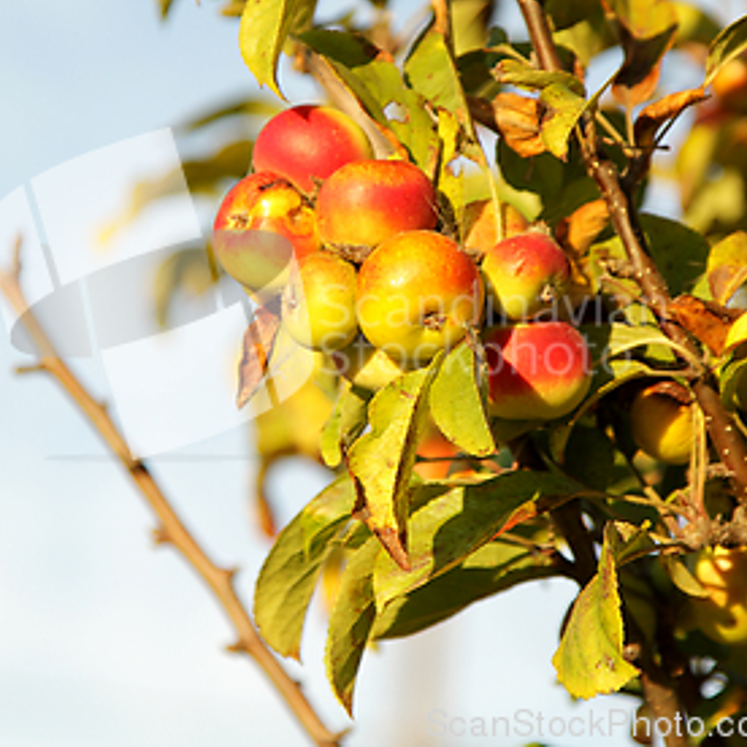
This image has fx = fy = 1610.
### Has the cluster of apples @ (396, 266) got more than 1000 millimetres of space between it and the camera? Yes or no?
no

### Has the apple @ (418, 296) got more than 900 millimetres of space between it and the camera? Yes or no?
no

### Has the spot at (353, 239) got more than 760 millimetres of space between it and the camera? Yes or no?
no

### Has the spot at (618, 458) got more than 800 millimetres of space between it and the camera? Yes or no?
no

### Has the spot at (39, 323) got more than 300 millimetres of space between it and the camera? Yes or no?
yes

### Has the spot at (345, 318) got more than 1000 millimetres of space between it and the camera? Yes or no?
no

